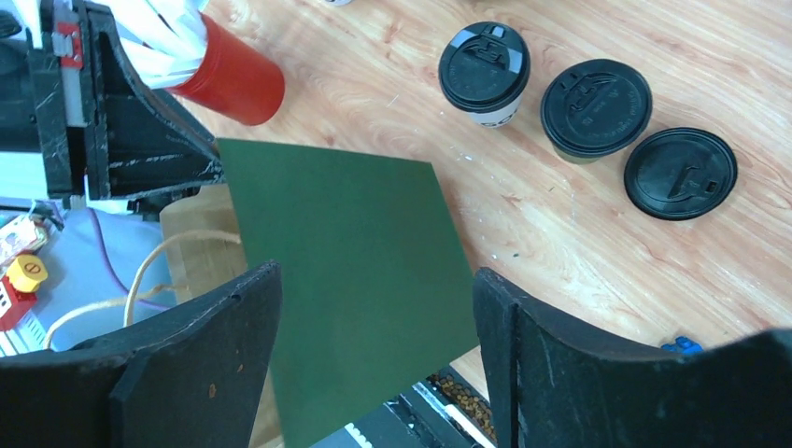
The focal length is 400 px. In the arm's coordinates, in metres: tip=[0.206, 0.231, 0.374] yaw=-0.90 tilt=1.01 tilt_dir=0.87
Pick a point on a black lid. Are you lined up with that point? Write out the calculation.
Black lid: pixel (680, 172)
Where the gripper would land, going straight down: (481, 264)
Error right in the image ≈ 0.207 m
Error up in the image ≈ 0.091 m
Image right, in the arm's axes = (cos(yaw), sin(yaw)) = (cos(-0.90), sin(-0.90)) = (0.622, -0.783)
Image up, in the arm's axes = (-sin(yaw), cos(yaw)) = (0.783, 0.622)
Move = error right × image right + error up × image up = 0.207 × (0.622, -0.783) + 0.091 × (0.783, 0.622) = (0.200, -0.105) m
Goal = tip + move = (0.206, 0.231) + (0.200, -0.105) = (0.406, 0.126) m
Distance to move = √(0.200² + (-0.105)²) = 0.226 m
Lined up (within 0.02 m)? 0.226 ≥ 0.02, so no
